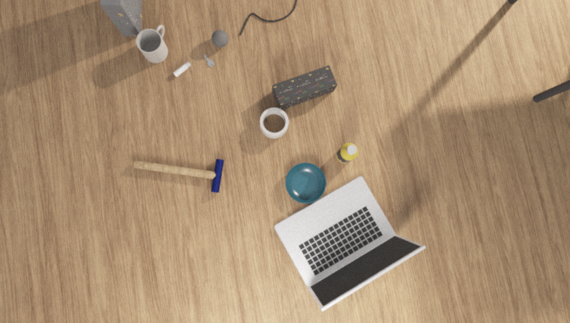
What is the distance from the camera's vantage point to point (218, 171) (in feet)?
4.469

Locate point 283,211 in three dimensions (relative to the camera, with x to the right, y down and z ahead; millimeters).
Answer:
(-6, 168, 1383)

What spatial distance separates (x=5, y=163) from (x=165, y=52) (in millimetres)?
636

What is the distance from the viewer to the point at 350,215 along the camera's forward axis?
1382mm

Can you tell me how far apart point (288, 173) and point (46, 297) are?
86.1 centimetres

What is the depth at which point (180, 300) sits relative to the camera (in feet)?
4.350

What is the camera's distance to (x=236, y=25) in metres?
1.460

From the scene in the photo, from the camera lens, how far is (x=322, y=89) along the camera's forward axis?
1.372 metres

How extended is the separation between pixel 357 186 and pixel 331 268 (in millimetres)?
284

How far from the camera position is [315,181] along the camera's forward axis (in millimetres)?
1399

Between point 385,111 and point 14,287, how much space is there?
1343 millimetres

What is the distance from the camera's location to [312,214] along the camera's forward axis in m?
1.376

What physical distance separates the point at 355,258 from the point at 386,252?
5.07 inches

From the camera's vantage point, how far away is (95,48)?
141.9 cm

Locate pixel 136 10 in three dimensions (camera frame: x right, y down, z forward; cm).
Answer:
(-49.7, -50.6, 138.5)

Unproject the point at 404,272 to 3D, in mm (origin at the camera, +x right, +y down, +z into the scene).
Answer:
(399, 370, 1381)

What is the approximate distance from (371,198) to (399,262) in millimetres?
282

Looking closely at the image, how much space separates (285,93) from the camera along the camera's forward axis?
1.363 m
